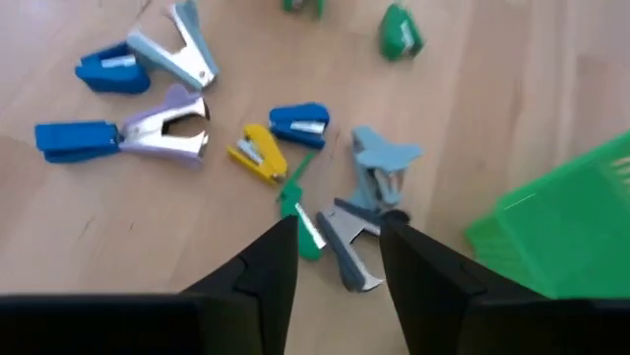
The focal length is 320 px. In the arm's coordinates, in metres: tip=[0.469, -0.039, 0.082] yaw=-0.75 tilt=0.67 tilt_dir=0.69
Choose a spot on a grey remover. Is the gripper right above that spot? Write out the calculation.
Grey remover: pixel (344, 227)
Where the gripper would land: (317, 251)
Gap right in the image ≈ 0.015 m
Gap up in the image ≈ 0.014 m
Image right, in the arm's axes = (cos(yaw), sin(yaw)) = (cos(-0.75), sin(-0.75)) = (0.732, -0.682)
Image up, in the arm's axes = (-sin(yaw), cos(yaw)) = (0.682, 0.732)
Move = gap right × image right + gap up × image up = 0.015 × (0.732, -0.682) + 0.014 × (0.682, 0.732) = (0.021, 0.000) m
Goal = tip + move = (0.469, -0.039) + (0.021, 0.000) = (0.490, -0.039) m
Length of the move = √(0.021² + 0.000²) = 0.021 m
Lined up (within 0.02 m)? 0.021 ≥ 0.02, so no
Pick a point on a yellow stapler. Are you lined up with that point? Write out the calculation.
Yellow stapler: pixel (258, 156)
Where the gripper would land: (317, 251)
Gap right in the image ≈ -0.037 m
Gap up in the image ≈ 0.056 m
Image right, in the arm's axes = (cos(yaw), sin(yaw)) = (cos(-0.75), sin(-0.75)) = (0.732, -0.682)
Image up, in the arm's axes = (-sin(yaw), cos(yaw)) = (0.682, 0.732)
Move = gap right × image right + gap up × image up = -0.037 × (0.732, -0.682) + 0.056 × (0.682, 0.732) = (0.011, 0.066) m
Goal = tip + move = (0.469, -0.039) + (0.011, 0.066) = (0.480, 0.027) m
Length of the move = √(0.011² + 0.066²) = 0.067 m
Lined up (within 0.02 m)? 0.067 ≥ 0.02, so no
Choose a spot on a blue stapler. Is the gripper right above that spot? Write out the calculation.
Blue stapler: pixel (299, 124)
Where the gripper would land: (317, 251)
Gap right in the image ≈ -0.013 m
Gap up in the image ≈ 0.078 m
Image right, in the arm's axes = (cos(yaw), sin(yaw)) = (cos(-0.75), sin(-0.75)) = (0.732, -0.682)
Image up, in the arm's axes = (-sin(yaw), cos(yaw)) = (0.682, 0.732)
Move = gap right × image right + gap up × image up = -0.013 × (0.732, -0.682) + 0.078 × (0.682, 0.732) = (0.044, 0.066) m
Goal = tip + move = (0.469, -0.039) + (0.044, 0.066) = (0.513, 0.027) m
Length of the move = √(0.044² + 0.066²) = 0.079 m
Lined up (within 0.02 m)? 0.079 ≥ 0.02, so no
